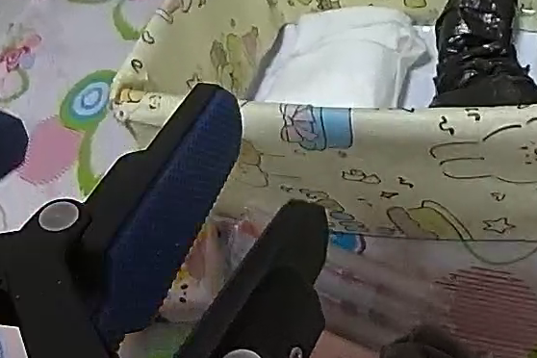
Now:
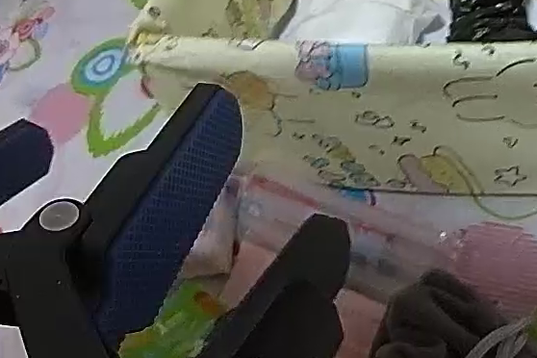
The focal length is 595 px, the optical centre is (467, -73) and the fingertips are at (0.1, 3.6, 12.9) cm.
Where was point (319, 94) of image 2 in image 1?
[305, 154]
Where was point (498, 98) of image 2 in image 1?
[484, 159]
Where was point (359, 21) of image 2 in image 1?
[345, 62]
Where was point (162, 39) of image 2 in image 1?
[144, 97]
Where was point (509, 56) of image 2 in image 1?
[495, 122]
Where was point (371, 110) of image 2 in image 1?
[358, 168]
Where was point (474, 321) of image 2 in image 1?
out of view
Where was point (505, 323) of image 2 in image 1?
out of view
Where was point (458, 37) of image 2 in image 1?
[445, 81]
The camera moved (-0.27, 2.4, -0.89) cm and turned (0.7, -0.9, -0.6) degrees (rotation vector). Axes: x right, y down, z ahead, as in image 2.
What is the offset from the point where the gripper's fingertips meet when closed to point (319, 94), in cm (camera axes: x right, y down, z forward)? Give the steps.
In image 1: (305, 154)
Lens distortion: too large to triangulate
Estimated depth ≈ 21.9 cm
Right of the camera ≈ -5.7 cm
Down from the camera ≈ 6.5 cm
From the fingertips = (right, down, depth) - fingertips = (-5.7, 6.5, 21.9) - (0.1, 3.6, 12.9) = (-5.8, 2.9, 9.0) cm
Between the fingers? no
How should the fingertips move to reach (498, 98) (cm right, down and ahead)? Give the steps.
In image 1: (484, 159)
Lens distortion: too large to triangulate
Estimated depth ≈ 21.3 cm
Right of the camera ≈ 1.1 cm
Down from the camera ≈ 6.3 cm
From the fingertips = (right, down, depth) - fingertips = (1.1, 6.3, 21.3) - (0.1, 3.6, 12.9) = (1.0, 2.7, 8.4) cm
Between the fingers? no
